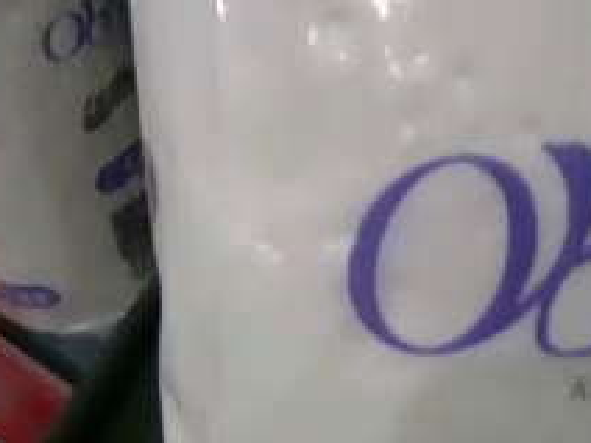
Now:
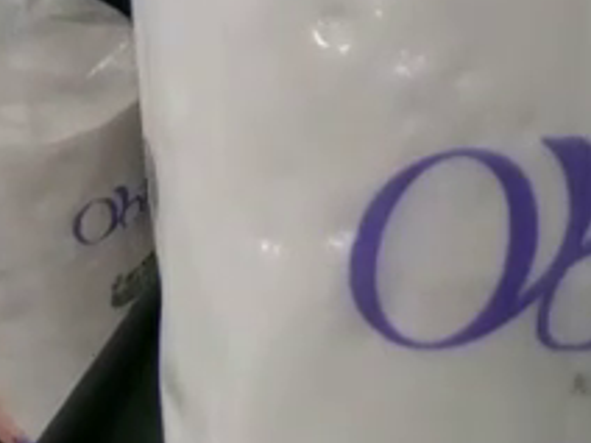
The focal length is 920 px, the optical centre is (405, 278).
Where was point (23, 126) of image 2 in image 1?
out of view
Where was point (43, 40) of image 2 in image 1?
out of view
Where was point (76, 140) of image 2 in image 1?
out of view
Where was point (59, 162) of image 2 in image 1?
out of view
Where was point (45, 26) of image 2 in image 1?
out of view
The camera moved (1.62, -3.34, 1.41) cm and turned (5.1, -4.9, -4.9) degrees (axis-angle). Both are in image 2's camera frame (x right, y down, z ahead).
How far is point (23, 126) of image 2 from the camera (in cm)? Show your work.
In image 1: out of view, so can't triangulate
Depth ~ 21.4 cm
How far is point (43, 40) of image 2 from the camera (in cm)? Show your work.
In image 1: out of view, so can't triangulate
Depth ~ 23.8 cm
